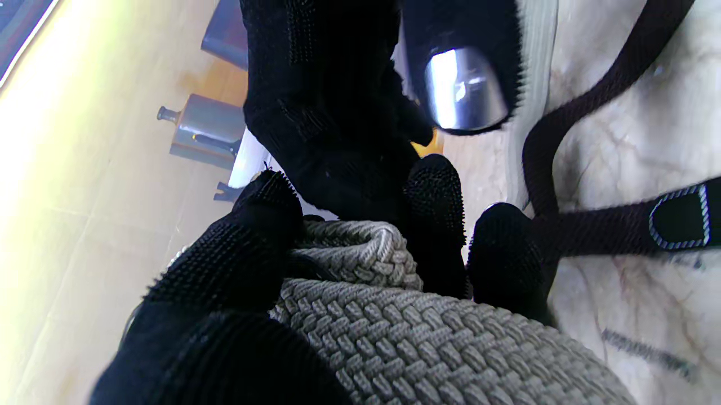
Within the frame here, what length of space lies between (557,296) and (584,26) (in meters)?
0.23

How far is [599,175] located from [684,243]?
0.263 ft

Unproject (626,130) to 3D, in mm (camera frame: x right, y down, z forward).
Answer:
(181, -55, 201)

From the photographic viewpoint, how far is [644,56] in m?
0.18

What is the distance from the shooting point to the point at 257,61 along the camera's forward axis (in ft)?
0.33

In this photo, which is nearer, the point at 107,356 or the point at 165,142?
the point at 107,356

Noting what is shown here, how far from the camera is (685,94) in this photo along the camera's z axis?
0.552 ft

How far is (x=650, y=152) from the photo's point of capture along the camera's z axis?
0.18 meters

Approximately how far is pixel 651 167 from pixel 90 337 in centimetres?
53.9

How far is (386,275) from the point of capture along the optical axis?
0.08 m

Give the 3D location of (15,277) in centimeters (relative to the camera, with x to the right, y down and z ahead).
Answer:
(-39.0, 7.4, 34.9)

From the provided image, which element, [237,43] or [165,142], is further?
[237,43]

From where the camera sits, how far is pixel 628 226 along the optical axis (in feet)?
0.59

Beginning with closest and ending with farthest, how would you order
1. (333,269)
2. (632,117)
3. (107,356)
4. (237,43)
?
(333,269) < (632,117) < (107,356) < (237,43)

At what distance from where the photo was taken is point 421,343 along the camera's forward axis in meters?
0.06

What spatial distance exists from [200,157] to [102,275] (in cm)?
18.9

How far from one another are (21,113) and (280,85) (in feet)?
1.67

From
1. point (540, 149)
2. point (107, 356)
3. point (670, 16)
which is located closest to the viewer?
point (670, 16)

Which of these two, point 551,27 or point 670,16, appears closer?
point 670,16

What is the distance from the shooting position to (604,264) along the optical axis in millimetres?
200

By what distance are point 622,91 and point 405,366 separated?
0.24m

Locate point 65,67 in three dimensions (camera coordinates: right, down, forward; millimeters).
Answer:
(-397, -201, 419)

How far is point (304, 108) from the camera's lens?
10.0cm
